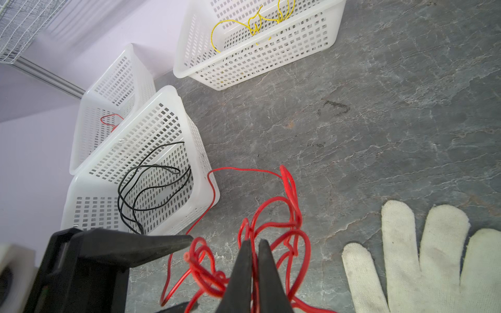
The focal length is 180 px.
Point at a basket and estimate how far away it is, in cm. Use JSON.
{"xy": [249, 55], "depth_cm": 32.3}
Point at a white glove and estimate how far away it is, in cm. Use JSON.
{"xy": [425, 285], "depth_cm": 17.9}
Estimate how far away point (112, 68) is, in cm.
59.4
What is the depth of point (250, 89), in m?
0.397
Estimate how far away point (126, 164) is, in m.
0.435
